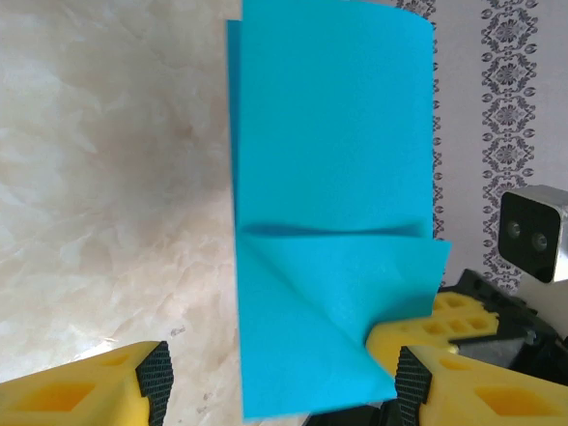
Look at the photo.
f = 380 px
What's the additional depth of pixel (529,98) compared with pixel (157,399)? Tell me briefly.
by 47.2 centimeters
What's the additional depth of pixel (214,234) compared with pixel (484,420)? Tell me briefly.
by 26.5 centimeters
What's the additional depth of pixel (304,46) compared with pixel (158,395)? Tell me briefly.
by 7.6 centimeters
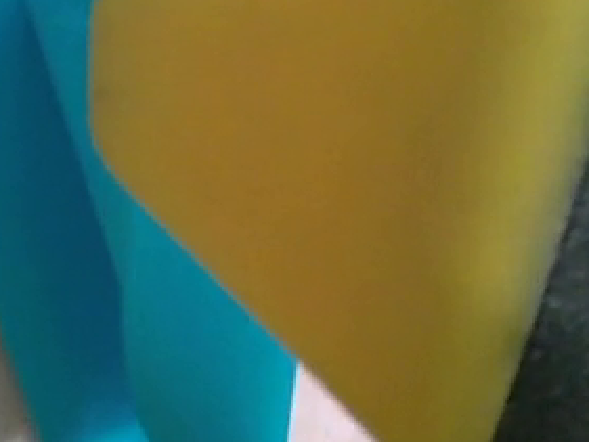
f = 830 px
What's the additional depth of pixel (223,405) compared with pixel (478,42)? Tell me briefly.
by 6.9 centimeters
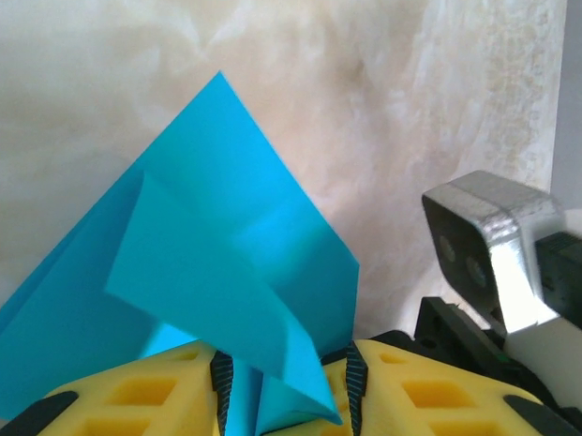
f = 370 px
What's the additional depth of pixel (485,102) compared with pixel (210,419)? Tell me briefly.
by 18.7 centimeters
